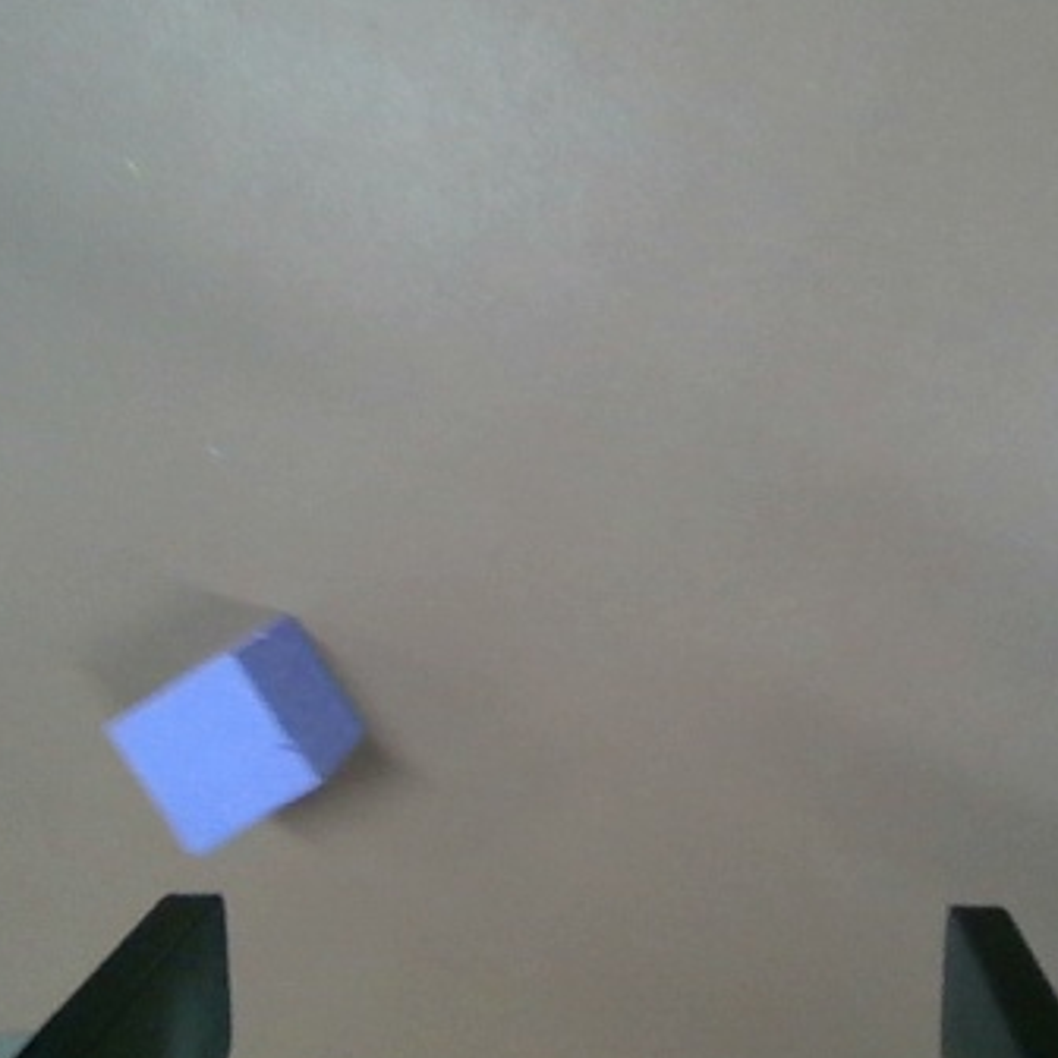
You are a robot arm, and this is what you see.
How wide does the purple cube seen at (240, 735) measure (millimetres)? Somewhere near 81 millimetres.
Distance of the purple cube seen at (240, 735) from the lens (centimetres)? About 44.9 centimetres.
